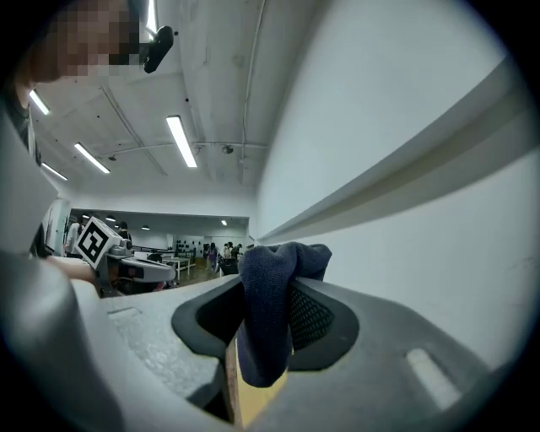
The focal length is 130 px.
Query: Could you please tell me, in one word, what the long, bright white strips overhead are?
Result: Lights
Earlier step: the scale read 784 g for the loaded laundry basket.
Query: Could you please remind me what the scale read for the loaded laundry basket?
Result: It read 784 g.
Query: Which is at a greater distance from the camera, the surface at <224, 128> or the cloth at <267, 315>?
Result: The more distant is the surface at <224, 128>.
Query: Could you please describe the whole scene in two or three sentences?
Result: A gripper with black padded fingers is holding a piece of dark blue fabric in the foreground. Behind it is a large indoor room with white walls, long ceiling lights and some people and tables in the distance. Part of a person with a blurred face is visible at the upper left.
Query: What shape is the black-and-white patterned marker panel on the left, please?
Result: The marker panel is square.
